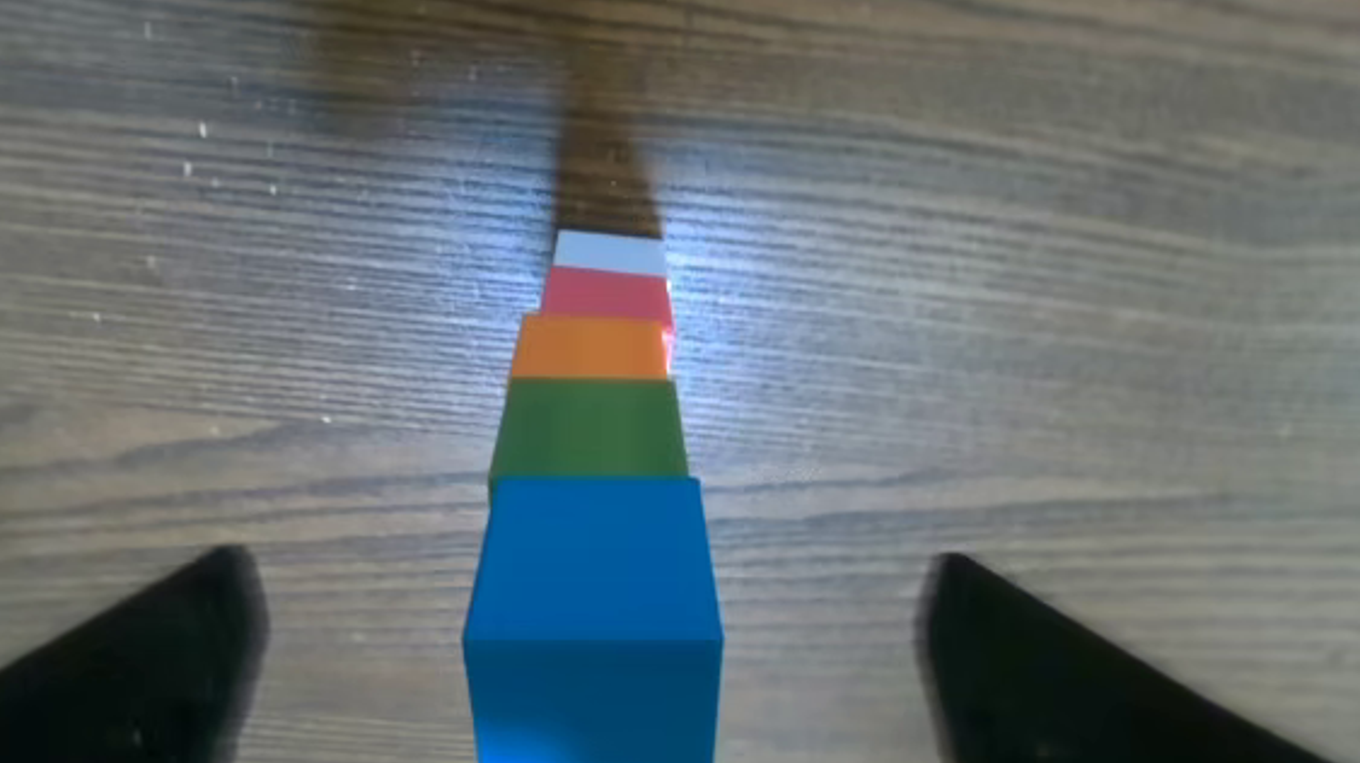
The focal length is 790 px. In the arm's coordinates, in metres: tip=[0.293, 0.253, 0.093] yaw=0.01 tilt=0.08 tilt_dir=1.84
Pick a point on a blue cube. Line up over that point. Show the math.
Blue cube: at (580, 522)
Spot straight below the gripper: (590, 548)
Error right in the picture: about -0.001 m
Error up in the picture: about 0.003 m
Picture right, in the arm's axes = (cos(yaw), sin(yaw)) = (cos(0.01), sin(0.01)) = (1.000, 0.010)
Picture up, in the arm's axes = (-sin(yaw), cos(yaw)) = (-0.010, 1.000)
Move = error right * picture right + error up * picture up = -0.001 * (1.000, 0.010) + 0.003 * (-0.010, 1.000) = (-0.001, 0.003) m
Goal = tip + move = (0.293, 0.253) + (-0.001, 0.003) = (0.292, 0.256) m
Length of the move = sqrt((-0.001)^2 + 0.003^2) = 0.003 m
Lined up before the move (within 0.02 m)? 0.003 < 0.02, so yes
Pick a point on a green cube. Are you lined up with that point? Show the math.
Green cube: at (585, 426)
Spot straight below the gripper: (590, 548)
Error right in the picture: about -0.001 m
Error up in the picture: about 0.007 m
Picture right, in the arm's axes = (cos(yaw), sin(yaw)) = (cos(0.01), sin(0.01)) = (1.000, 0.010)
Picture up, in the arm's axes = (-sin(yaw), cos(yaw)) = (-0.010, 1.000)
Move = error right * picture right + error up * picture up = -0.001 * (1.000, 0.010) + 0.007 * (-0.010, 1.000) = (-0.001, 0.007) m
Goal = tip + move = (0.293, 0.253) + (-0.001, 0.007) = (0.292, 0.260) m
Length of the move = sqrt((-0.001)^2 + 0.007^2) = 0.007 m
Lined up (within 0.02 m)? 0.007 < 0.02, so yes
